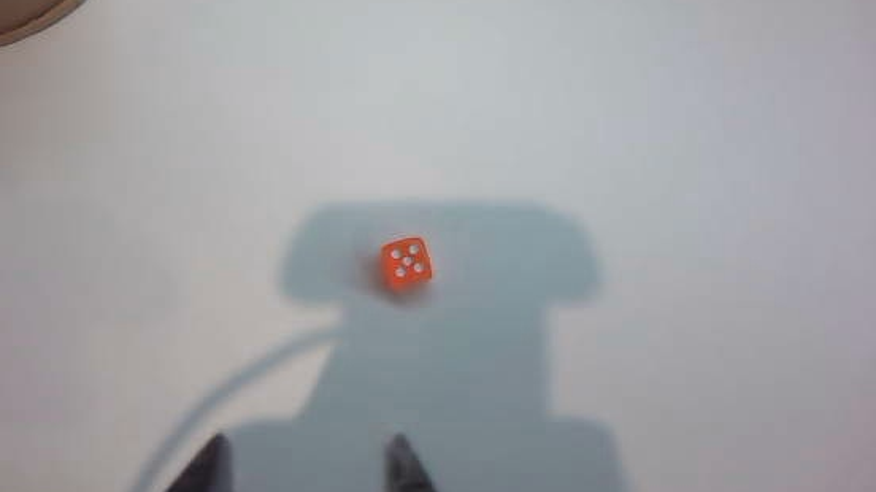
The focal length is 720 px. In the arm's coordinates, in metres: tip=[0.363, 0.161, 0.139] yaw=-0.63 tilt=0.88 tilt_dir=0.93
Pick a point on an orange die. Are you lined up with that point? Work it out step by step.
Orange die: pixel (405, 257)
Where the gripper would land if lowered vertically: (343, 418)
Error right in the picture: about 0.016 m
Error up in the picture: about 0.041 m
Picture right, in the arm's axes = (cos(yaw), sin(yaw)) = (cos(-0.63), sin(-0.63)) = (0.808, -0.589)
Picture up, in the arm's axes = (-sin(yaw), cos(yaw)) = (0.589, 0.808)
Move = error right * picture right + error up * picture up = 0.016 * (0.808, -0.589) + 0.041 * (0.589, 0.808) = (0.037, 0.024) m
Target = tip + move = (0.363, 0.161) + (0.037, 0.024) = (0.400, 0.185) m
Distance to move = sqrt(0.037^2 + 0.024^2) = 0.044 m
Lined up (within 0.02 m)? 0.044 >= 0.02, so no
